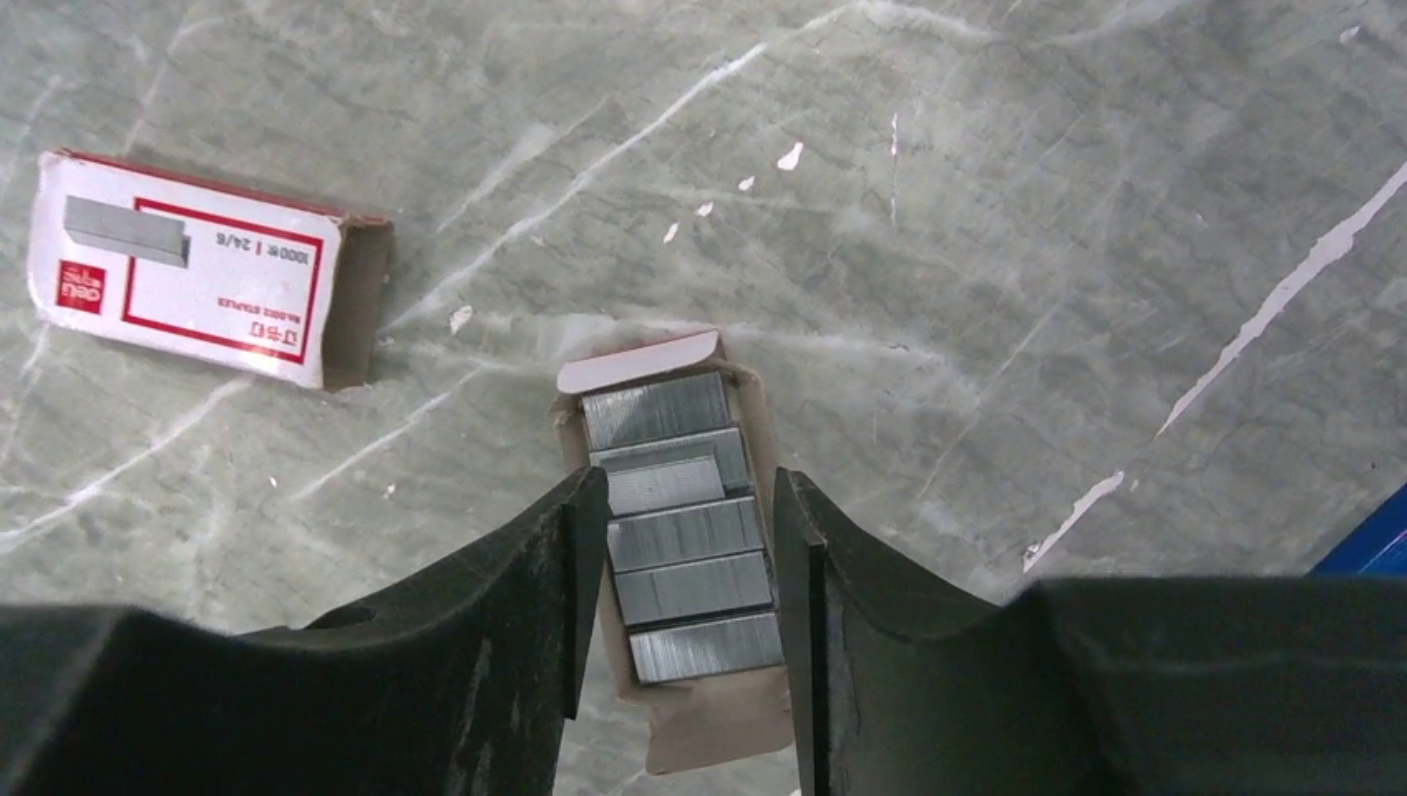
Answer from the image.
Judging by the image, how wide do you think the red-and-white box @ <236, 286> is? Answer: 0.037m.
